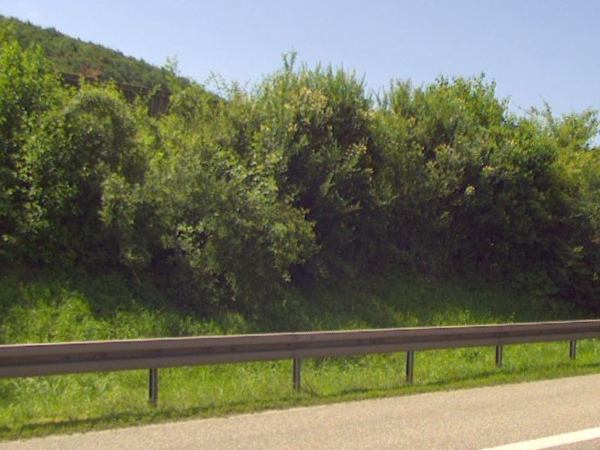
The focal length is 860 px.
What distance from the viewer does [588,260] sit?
68.7 feet

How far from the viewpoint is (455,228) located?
65.2 feet

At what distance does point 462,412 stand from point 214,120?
8839mm

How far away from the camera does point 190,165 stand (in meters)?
13.8

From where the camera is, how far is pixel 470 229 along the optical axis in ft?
65.8

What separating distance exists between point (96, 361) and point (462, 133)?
12359 mm

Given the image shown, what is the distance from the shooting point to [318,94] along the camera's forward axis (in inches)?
654

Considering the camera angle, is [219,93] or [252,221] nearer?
[252,221]

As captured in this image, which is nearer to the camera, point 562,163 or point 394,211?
point 394,211

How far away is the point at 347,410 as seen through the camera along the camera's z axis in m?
9.29

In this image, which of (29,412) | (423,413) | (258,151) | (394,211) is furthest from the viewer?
(394,211)

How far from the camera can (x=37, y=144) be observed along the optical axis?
516 inches

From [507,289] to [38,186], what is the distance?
11.5 m

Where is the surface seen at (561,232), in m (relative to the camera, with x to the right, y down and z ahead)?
(6.41, 0.20, 21.16)

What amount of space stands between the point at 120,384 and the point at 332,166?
715 centimetres

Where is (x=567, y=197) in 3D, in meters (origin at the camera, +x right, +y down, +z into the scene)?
(6.58, -0.66, 21.29)

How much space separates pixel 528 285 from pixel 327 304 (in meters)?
6.84

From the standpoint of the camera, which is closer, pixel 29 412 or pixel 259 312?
pixel 29 412

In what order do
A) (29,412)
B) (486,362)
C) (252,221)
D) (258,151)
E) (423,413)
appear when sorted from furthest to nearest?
1. (258,151)
2. (252,221)
3. (486,362)
4. (423,413)
5. (29,412)

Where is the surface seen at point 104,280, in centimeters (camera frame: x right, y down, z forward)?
(-301, 83, 1329)

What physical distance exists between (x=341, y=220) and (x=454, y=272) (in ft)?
13.4

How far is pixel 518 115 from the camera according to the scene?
850 inches

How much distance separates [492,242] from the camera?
65.4ft
